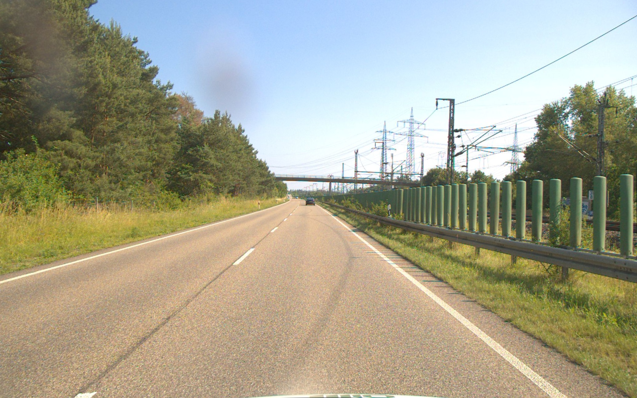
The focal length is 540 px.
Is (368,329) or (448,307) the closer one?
(368,329)

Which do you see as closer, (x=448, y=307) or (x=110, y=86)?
(x=448, y=307)

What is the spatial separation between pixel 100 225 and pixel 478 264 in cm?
1509

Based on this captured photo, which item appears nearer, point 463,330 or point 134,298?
point 463,330

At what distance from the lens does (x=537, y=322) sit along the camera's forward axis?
6.78 m

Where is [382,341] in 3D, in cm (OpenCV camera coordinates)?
(65, 151, 585)

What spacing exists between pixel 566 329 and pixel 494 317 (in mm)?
898

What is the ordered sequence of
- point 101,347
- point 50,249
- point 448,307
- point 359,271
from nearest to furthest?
1. point 101,347
2. point 448,307
3. point 359,271
4. point 50,249

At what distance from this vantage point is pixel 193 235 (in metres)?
21.6

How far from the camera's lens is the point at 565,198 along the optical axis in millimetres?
10326

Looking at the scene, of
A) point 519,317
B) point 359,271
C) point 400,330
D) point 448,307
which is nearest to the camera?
point 400,330

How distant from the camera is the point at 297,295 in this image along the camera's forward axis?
837cm

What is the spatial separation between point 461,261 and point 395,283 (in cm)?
329

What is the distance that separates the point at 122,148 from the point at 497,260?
23.7 meters

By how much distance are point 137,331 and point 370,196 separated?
91.6 feet

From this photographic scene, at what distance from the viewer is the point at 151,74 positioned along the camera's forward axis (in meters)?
44.7

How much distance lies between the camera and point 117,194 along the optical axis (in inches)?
1201

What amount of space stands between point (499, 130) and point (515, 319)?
43.9 m

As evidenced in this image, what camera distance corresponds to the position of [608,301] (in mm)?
8029

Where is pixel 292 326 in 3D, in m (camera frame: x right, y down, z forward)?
(-0.38, 1.50, 6.44)

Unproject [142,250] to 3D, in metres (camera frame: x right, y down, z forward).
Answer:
(-5.24, 1.52, 15.45)

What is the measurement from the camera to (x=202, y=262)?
1266 cm

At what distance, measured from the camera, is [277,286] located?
30.6 ft
